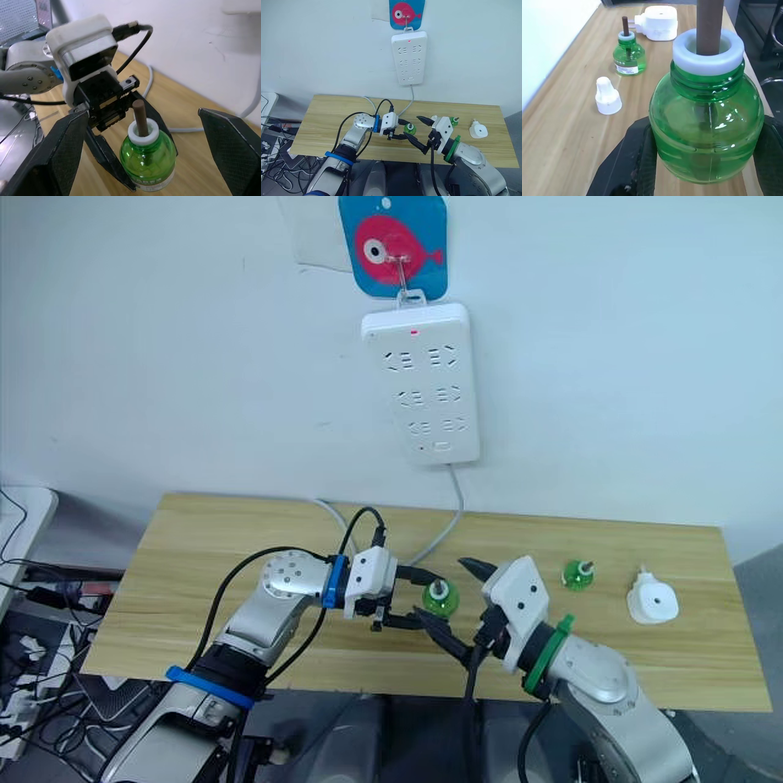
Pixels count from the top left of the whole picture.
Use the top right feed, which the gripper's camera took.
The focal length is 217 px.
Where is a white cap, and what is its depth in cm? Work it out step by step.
Position in the image: (607, 96)
Edge pixels: (595, 98), (618, 92)
Apparent size = √((618 - 595)² + (98 - 92)²) = 24 px
Real size ≈ 2.5 cm
Distance = focal length · real size / apparent size = 217 · 2.5 / 24 = 22.6 cm
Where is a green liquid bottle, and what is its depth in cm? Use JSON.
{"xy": [706, 123], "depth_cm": 6.9}
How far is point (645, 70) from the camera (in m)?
0.318
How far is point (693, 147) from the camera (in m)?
0.072
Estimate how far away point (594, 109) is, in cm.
25.4
